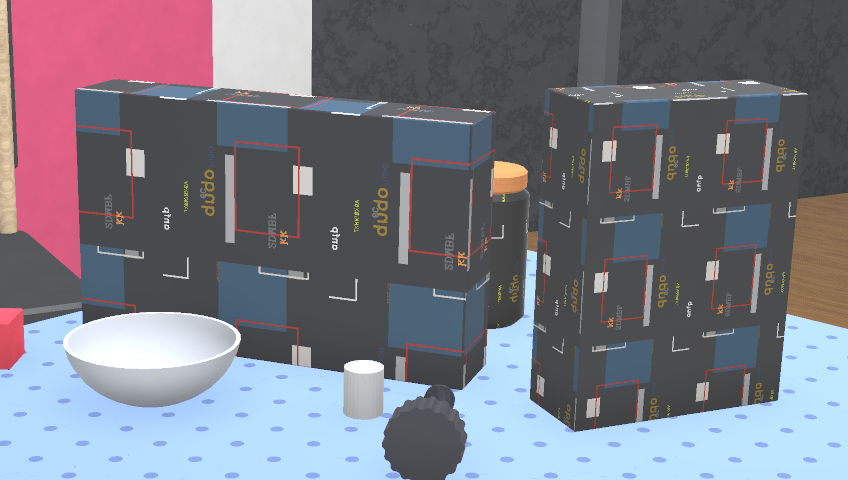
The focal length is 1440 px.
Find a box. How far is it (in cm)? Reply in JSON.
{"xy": [664, 248], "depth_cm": 91.7}
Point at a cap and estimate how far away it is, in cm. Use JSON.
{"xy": [363, 389], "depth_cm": 92.9}
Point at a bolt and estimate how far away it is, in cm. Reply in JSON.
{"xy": [425, 436], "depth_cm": 83.4}
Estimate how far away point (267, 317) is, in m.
1.03
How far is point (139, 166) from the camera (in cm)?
103.2
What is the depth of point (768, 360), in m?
0.98
